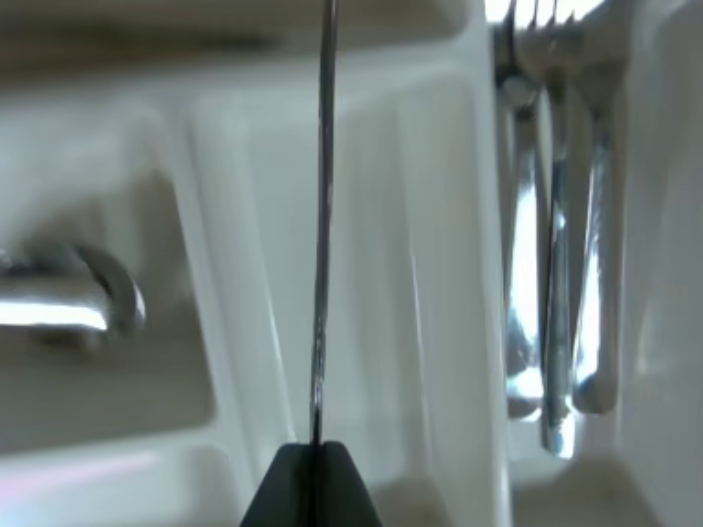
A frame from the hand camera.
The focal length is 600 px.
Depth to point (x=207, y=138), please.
16.5 cm.
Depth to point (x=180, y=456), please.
23.2 cm.
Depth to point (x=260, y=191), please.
20.6 cm.
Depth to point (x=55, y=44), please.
18.4 cm.
